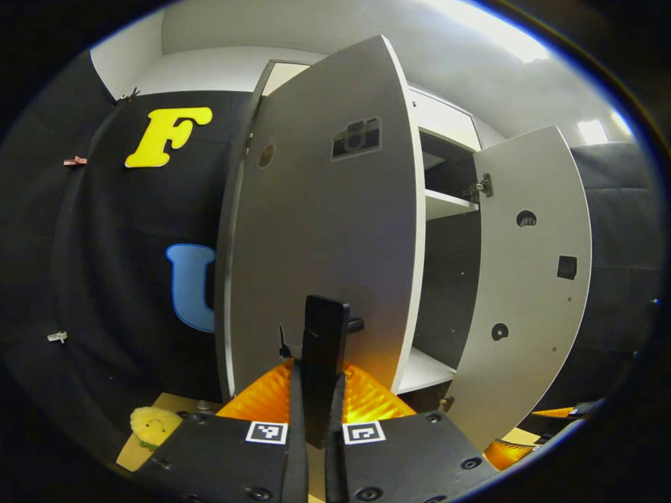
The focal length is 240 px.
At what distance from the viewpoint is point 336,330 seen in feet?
0.357

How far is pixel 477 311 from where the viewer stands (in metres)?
0.424

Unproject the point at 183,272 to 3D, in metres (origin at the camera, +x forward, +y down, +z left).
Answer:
(0.590, 0.068, 0.452)

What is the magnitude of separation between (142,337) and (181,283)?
29.0cm

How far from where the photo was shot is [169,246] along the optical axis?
575 mm

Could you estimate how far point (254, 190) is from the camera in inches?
10.67

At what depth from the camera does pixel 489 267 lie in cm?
41.0

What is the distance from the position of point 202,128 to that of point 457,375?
3.673ft

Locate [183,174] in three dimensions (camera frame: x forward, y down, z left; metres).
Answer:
(0.588, -0.283, 0.471)

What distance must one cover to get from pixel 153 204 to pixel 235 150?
485 millimetres

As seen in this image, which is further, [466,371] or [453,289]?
[453,289]

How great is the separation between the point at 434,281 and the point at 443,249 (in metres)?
0.104

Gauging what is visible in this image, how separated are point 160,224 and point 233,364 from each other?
55.0cm

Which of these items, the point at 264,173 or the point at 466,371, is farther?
the point at 466,371

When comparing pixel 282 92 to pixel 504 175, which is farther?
pixel 504 175

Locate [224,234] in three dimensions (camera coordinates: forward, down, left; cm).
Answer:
(29.3, -2.8, 15.1)

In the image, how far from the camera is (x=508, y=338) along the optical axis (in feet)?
1.060

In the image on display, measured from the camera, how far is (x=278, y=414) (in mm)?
67

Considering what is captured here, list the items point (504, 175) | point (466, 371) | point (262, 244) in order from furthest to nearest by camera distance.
point (466, 371) > point (504, 175) > point (262, 244)

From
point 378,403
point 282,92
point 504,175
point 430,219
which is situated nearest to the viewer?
point 378,403

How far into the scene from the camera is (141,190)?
1.743 feet

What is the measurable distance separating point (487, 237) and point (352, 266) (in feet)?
1.366

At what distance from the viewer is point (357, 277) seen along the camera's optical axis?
14.5 cm
